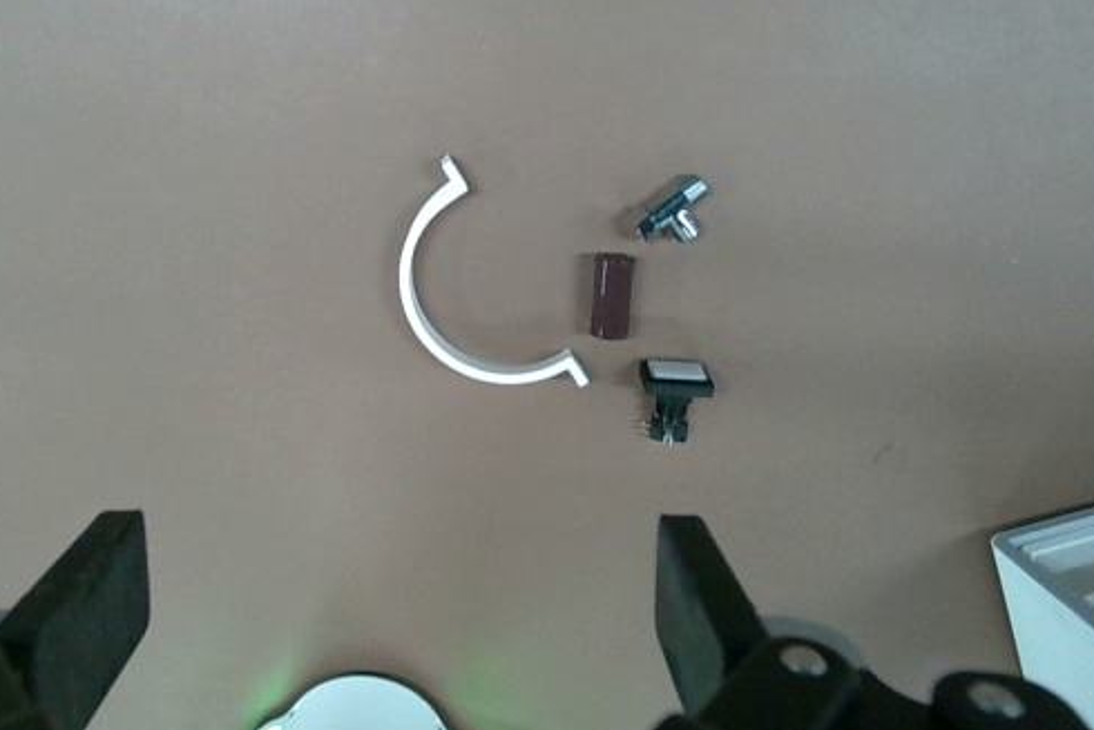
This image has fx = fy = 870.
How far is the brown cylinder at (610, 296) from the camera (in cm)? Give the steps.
True span ≈ 6.3 cm
Opposite edges: (608, 338), (614, 254)
Span in the image = √((614 − 608)² + (338 − 254)²) = 84 px
Depth = focal length × true span ÷ span in the image = 870 × 6.3 ÷ 84 = 65.2 cm
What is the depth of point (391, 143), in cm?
64.5
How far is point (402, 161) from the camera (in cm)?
64.7
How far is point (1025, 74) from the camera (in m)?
0.619
